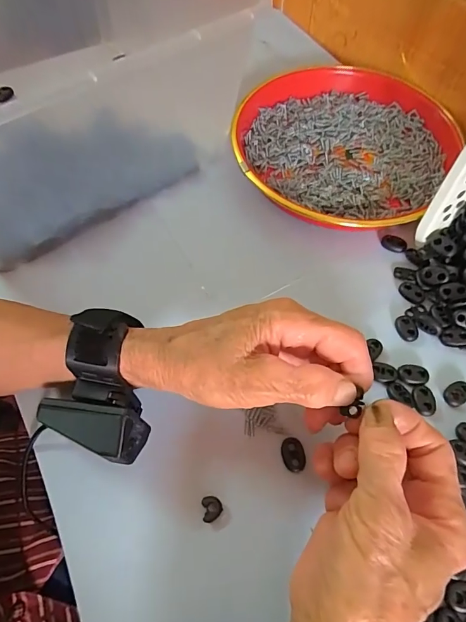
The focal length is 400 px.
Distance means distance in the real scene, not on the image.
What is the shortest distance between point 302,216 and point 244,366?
0.191m

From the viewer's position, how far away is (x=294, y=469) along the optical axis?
0.862 ft

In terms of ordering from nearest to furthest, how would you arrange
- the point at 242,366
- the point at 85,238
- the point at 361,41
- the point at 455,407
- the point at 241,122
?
the point at 242,366
the point at 455,407
the point at 85,238
the point at 241,122
the point at 361,41

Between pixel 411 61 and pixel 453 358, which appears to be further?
pixel 411 61

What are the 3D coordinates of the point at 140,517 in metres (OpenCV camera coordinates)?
(-0.059, 0.132, 0.253)

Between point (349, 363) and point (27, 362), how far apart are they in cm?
20.0

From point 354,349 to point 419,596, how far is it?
111 mm

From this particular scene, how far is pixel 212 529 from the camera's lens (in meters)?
0.248

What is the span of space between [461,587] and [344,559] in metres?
0.110

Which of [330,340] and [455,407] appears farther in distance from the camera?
[455,407]

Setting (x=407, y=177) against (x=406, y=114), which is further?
(x=406, y=114)

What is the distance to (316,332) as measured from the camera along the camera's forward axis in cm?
21.1

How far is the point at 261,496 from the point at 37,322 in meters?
0.186

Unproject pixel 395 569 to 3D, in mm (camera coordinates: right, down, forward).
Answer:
(67, 108, 164)

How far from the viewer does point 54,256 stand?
1.162ft

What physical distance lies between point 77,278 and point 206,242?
12.6cm

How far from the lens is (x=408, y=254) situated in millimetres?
346

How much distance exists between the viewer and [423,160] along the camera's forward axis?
1.318ft

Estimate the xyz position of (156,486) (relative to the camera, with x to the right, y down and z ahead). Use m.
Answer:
(-0.051, 0.116, 0.261)

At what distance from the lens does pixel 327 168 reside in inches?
15.40

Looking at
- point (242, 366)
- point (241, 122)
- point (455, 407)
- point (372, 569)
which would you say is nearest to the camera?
point (372, 569)

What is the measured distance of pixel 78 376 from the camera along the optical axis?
0.823ft

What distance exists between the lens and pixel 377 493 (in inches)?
6.96
